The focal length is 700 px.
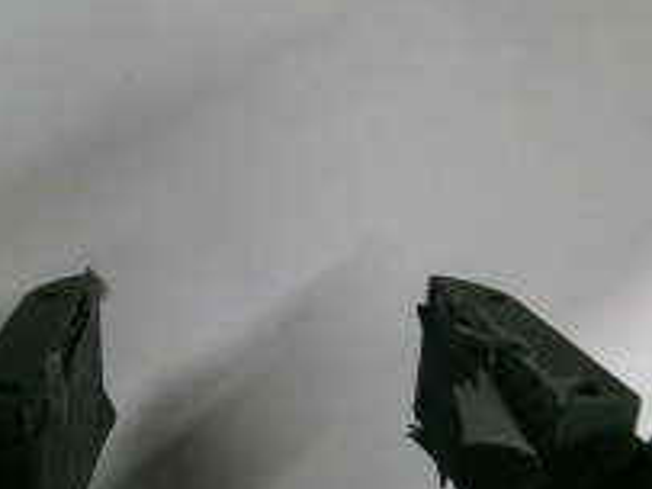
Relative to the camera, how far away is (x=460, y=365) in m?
0.09

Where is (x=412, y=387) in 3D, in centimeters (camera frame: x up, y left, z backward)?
(-3.0, -1.8, -14.9)

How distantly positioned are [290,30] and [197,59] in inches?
1.02

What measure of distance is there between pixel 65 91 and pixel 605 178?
0.14 metres

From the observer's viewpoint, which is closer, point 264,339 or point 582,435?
point 582,435

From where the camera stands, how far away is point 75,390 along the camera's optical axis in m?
0.08

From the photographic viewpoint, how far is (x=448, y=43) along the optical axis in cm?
19.1

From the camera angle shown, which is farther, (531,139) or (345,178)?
(531,139)

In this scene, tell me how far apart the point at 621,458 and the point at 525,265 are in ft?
0.32

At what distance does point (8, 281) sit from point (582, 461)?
0.330 feet

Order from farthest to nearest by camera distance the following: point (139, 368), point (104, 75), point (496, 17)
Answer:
point (496, 17) > point (104, 75) > point (139, 368)

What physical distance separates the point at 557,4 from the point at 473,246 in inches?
3.36

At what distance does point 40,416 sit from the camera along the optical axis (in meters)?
0.07

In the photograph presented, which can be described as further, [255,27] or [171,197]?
[255,27]

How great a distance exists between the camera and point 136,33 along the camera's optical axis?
15.7cm

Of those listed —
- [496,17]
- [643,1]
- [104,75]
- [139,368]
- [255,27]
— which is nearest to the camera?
[139,368]

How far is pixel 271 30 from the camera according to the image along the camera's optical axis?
17.1 centimetres

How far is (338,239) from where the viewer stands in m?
0.16

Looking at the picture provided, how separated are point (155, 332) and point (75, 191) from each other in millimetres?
34

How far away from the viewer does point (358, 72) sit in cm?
17.6

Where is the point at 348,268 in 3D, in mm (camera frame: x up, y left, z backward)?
(-5, -4, -154)

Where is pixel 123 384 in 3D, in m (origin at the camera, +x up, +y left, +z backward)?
(-0.026, 0.038, -0.126)

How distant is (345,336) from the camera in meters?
0.15
